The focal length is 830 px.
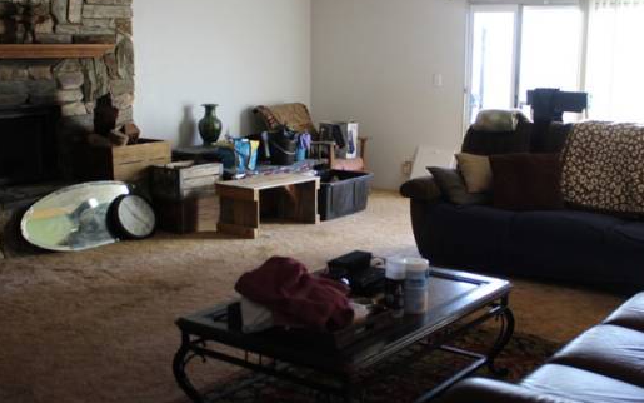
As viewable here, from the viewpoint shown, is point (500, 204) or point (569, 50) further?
point (569, 50)

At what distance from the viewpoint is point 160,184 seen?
19.5 ft

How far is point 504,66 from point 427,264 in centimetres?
475

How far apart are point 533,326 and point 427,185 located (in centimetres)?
127

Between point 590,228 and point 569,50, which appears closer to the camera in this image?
point 590,228

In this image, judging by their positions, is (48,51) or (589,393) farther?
(48,51)

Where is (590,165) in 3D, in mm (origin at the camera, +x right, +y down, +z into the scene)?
(1608, -213, 4931)

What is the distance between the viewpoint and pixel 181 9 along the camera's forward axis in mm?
6813

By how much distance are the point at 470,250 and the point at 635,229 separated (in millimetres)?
931

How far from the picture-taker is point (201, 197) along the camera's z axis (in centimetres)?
600

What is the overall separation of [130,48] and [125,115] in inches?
19.8

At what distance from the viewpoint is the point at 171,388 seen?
3234 millimetres

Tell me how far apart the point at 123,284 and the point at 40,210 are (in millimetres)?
1042

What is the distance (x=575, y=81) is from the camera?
22.6 ft

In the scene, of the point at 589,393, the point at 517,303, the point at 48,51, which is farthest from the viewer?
the point at 48,51

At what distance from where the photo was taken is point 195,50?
699 cm

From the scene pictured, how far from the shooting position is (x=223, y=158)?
637 cm

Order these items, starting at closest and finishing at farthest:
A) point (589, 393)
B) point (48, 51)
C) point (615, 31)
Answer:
point (589, 393)
point (48, 51)
point (615, 31)

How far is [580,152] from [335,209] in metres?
2.12

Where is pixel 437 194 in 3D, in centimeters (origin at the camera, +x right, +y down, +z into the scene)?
(69, -4, 497)

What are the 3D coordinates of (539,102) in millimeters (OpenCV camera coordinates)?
(1386, -632, 5262)

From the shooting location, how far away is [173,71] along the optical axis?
681 cm

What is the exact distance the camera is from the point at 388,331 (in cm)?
272
